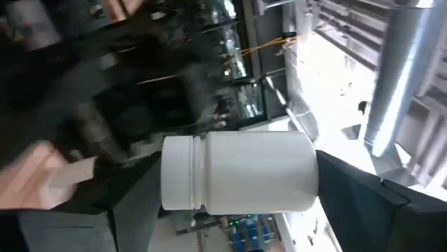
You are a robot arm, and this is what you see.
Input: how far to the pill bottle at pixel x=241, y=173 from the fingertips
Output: Around 1.2 centimeters, I'd say.
